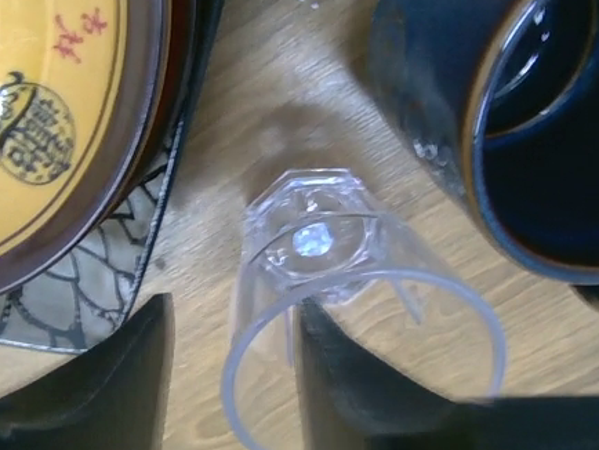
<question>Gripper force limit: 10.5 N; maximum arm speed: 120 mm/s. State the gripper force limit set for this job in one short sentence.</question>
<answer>The gripper force limit is 10.5 N.</answer>
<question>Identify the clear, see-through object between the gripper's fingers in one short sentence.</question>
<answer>It is a transparent cup with a faceted base.</answer>
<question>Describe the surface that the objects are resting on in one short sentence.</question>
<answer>The objects are resting on a light brown wood-grain surface.</answer>
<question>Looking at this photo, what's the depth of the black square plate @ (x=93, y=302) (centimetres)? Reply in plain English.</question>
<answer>Looks like 15.5 centimeters.</answer>
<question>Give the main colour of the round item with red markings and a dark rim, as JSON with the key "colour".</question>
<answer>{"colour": "yellow"}</answer>
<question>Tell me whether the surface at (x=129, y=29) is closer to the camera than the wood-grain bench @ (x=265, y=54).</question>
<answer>Yes</answer>
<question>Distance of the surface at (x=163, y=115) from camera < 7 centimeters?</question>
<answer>No</answer>
